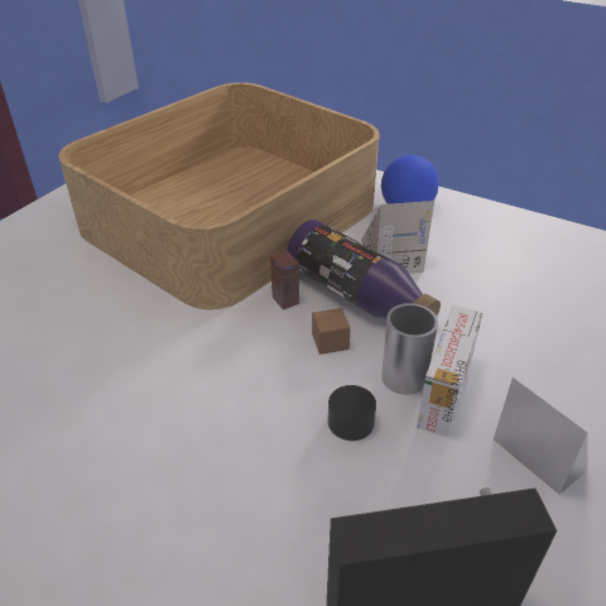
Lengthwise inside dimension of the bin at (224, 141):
27.3 centimetres
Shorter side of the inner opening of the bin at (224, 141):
23.3 centimetres
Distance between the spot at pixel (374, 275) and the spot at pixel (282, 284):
8.6 centimetres
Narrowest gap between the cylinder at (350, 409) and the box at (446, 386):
3.3 centimetres
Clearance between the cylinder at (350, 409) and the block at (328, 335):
6.0 centimetres
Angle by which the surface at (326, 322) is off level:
0 deg
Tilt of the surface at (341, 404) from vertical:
90 deg
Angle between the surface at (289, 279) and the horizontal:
90 deg
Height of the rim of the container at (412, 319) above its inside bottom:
6.3 centimetres
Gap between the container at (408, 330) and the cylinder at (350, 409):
3.0 centimetres
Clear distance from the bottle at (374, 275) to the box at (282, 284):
1.6 centimetres
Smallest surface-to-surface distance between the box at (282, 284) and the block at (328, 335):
4.3 centimetres
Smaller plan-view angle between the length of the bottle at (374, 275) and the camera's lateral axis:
45 deg
